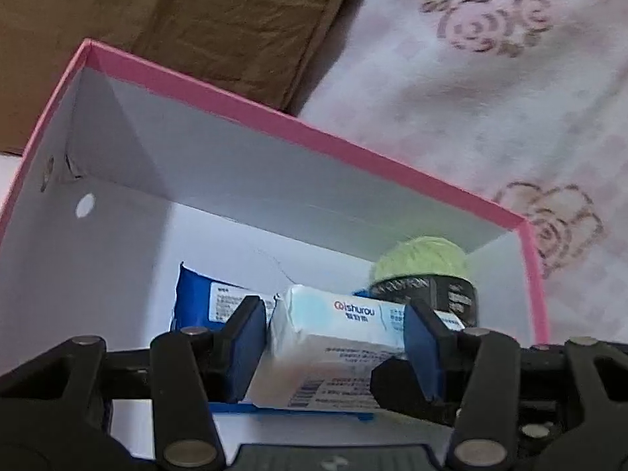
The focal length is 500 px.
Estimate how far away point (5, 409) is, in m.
0.06
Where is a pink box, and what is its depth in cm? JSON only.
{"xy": [147, 169], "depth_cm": 26.4}
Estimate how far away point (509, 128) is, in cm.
28.9
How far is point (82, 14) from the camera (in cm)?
19.7
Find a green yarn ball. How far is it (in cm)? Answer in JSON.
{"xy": [423, 256], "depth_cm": 29.1}
